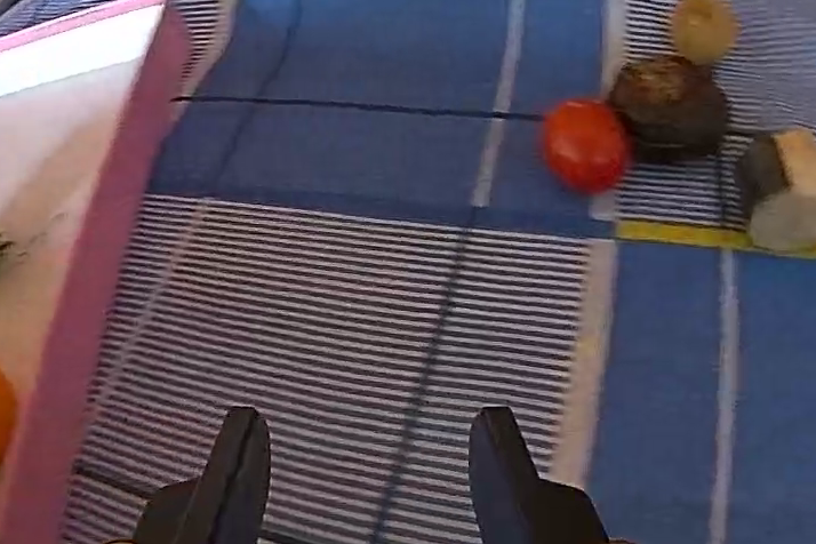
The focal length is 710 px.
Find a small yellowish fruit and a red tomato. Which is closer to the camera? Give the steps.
Small yellowish fruit: pixel (704, 26), depth ≈ 22.4 cm
Red tomato: pixel (586, 144), depth ≈ 20.0 cm
Compare the depths: 20.0 < 22.4
Closer to the camera: red tomato
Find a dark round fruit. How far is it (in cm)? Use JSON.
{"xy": [670, 110], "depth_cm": 19.9}
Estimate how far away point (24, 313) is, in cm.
22.4
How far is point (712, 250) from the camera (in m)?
0.187
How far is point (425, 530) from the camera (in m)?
0.156
